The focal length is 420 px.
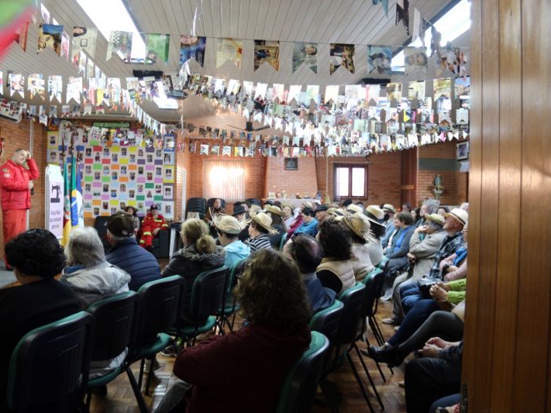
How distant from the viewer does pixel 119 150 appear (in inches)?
418

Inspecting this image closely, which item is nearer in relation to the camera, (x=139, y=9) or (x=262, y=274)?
(x=262, y=274)

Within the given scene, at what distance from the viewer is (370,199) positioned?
49.0 feet

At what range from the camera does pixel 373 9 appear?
4.16m

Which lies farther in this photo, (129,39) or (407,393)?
(129,39)

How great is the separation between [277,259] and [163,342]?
1.49m

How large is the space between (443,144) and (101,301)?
37.5 ft

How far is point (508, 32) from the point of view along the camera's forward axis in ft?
3.14

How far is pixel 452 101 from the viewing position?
213 inches

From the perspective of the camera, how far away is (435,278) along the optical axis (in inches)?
151

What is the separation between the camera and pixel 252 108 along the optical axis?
7.10 meters

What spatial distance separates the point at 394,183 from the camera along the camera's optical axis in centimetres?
1496

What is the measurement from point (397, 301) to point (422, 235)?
0.99m

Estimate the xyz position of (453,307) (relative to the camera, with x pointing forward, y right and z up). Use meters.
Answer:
(2.99, 1.28, -0.72)

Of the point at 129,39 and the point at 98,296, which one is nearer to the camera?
the point at 98,296

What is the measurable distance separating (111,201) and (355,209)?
6.69m

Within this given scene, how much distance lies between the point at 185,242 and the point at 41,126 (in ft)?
27.4

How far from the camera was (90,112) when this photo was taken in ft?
28.3

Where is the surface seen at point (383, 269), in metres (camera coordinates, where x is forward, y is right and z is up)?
(3.89, 1.00, -0.58)

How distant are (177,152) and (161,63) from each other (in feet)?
17.2

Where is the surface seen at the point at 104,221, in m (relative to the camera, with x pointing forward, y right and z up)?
(9.98, -4.07, -0.35)

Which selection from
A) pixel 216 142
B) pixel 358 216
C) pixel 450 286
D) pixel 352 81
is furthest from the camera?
pixel 216 142

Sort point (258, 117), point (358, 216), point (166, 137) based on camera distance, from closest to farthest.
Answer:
point (358, 216) < point (258, 117) < point (166, 137)
